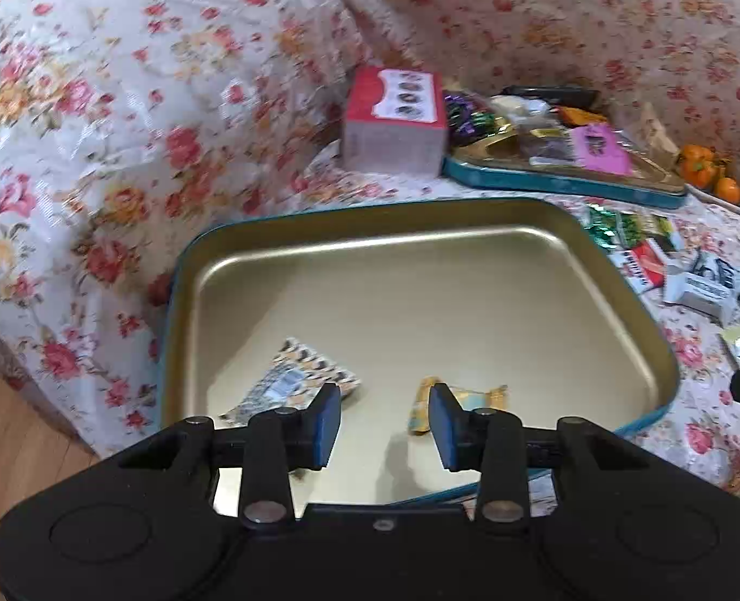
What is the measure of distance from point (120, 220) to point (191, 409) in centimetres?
11.8

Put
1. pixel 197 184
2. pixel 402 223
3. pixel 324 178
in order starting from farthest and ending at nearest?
pixel 324 178, pixel 402 223, pixel 197 184

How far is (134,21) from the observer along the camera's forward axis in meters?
0.18

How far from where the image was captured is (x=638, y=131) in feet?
1.33

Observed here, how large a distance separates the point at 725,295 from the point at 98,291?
45.4 centimetres

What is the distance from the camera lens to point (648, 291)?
0.935 ft

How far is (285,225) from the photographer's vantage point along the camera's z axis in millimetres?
294

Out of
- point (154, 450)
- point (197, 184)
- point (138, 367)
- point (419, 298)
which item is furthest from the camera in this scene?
point (419, 298)

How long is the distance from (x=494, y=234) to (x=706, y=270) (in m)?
0.21

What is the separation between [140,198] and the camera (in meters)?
0.19

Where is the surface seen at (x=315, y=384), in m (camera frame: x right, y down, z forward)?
(-0.030, 0.046, 0.218)

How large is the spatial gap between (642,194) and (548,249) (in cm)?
16.2

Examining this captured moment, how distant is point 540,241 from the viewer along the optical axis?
0.32m

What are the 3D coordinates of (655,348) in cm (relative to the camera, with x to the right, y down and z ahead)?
(19.1, 3.3, 22.0)

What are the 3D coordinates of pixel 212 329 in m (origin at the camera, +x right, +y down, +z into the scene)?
(-0.108, 0.020, 0.261)

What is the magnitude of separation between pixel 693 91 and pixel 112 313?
0.68 meters

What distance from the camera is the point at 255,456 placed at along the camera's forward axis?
7.7 centimetres

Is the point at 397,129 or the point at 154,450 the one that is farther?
the point at 397,129

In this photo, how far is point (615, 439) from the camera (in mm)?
78

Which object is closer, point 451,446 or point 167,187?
point 451,446

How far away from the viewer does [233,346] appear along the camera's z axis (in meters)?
0.26

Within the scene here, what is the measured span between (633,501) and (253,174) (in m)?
0.30

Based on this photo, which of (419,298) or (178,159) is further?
(419,298)
